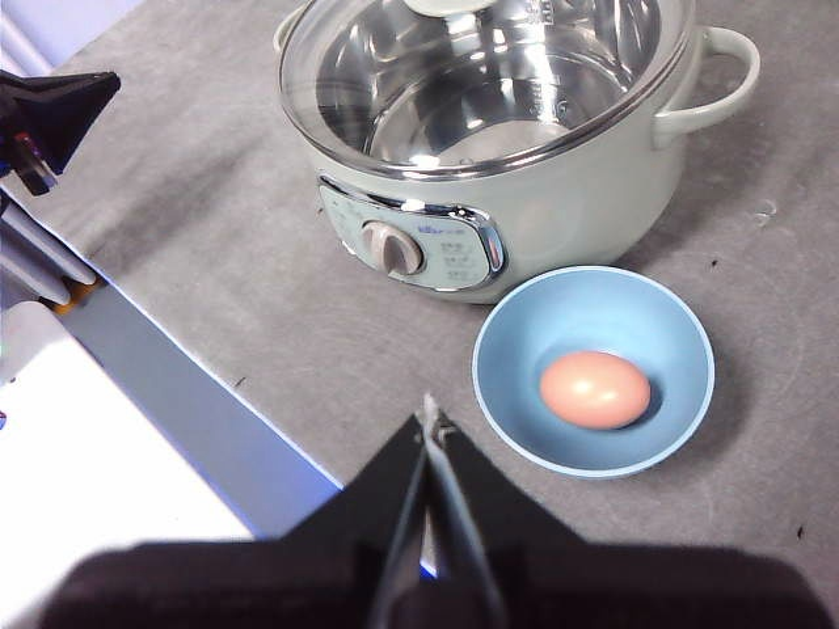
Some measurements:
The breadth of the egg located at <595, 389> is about 6.0cm.
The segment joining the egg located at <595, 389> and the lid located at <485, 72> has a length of 26.3cm.
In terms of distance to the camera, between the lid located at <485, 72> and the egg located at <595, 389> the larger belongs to the lid.
